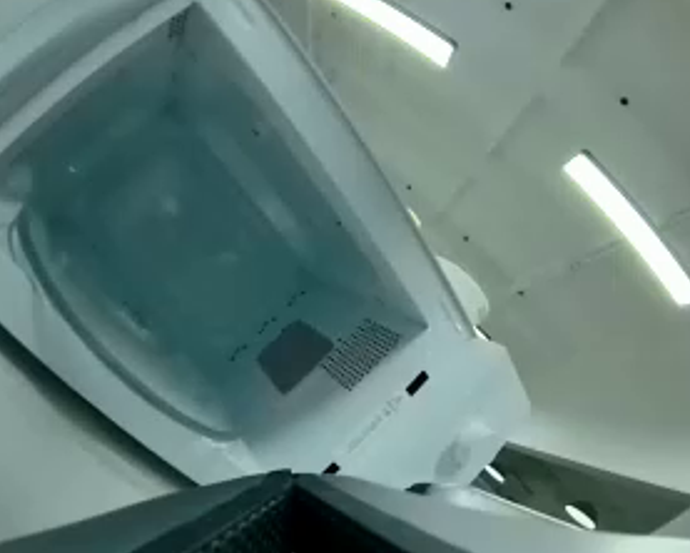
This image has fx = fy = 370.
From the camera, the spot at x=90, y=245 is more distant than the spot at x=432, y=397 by 0.07 m.
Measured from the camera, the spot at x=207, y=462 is 0.22 m away.
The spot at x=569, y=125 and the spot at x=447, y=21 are 1.28 m apart.
